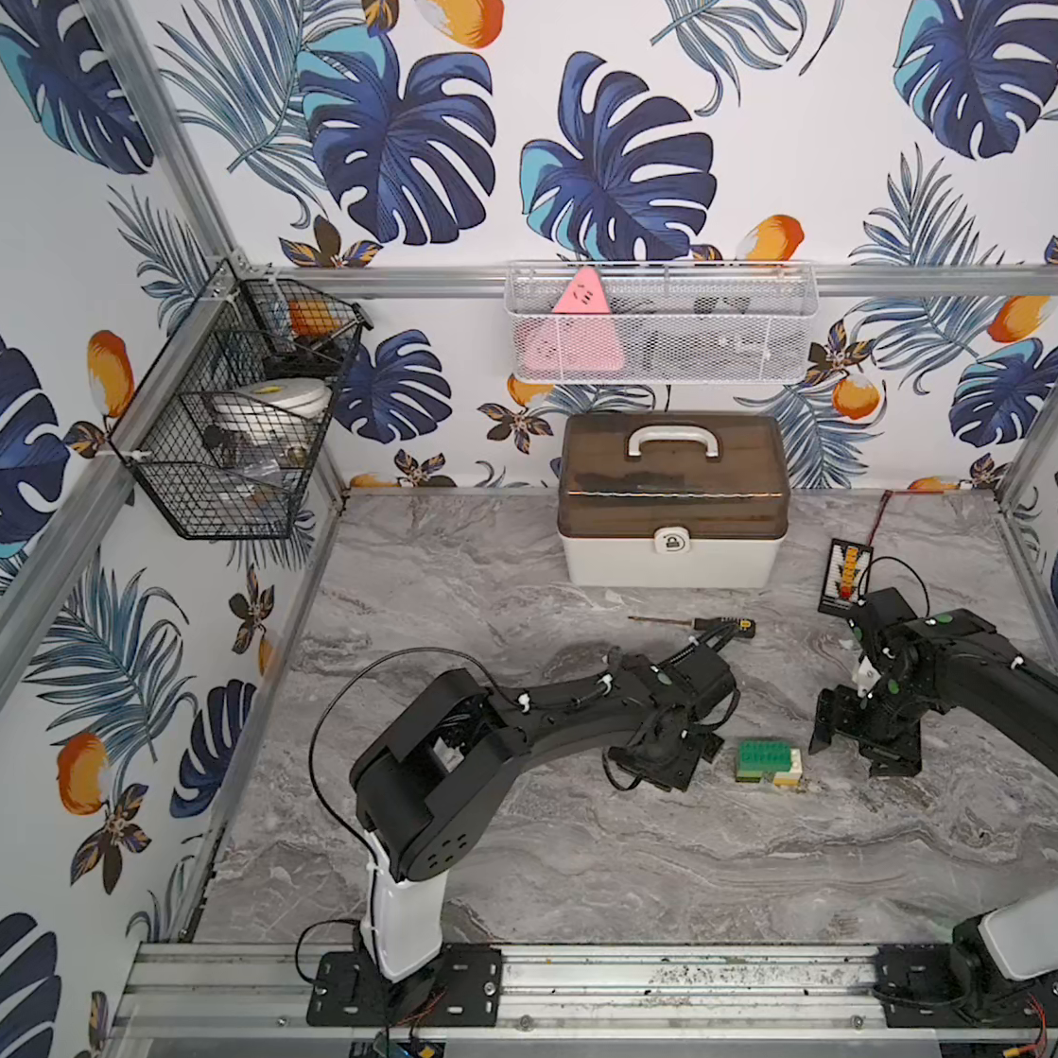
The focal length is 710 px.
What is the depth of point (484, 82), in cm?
78.4
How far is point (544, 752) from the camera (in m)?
0.548
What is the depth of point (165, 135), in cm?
80.2
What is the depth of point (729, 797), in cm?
89.9
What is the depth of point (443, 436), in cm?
118.1
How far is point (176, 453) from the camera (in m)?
0.782
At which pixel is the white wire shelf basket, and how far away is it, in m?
(667, 322), 0.954 m
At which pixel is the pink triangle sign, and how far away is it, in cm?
(580, 327), 94.6 cm
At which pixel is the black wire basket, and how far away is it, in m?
(227, 437), 0.956 m
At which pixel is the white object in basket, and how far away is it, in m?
(288, 402), 0.816 m
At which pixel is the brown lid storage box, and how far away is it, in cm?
(645, 500), 94.5 cm
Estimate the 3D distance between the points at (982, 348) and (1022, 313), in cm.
6.8
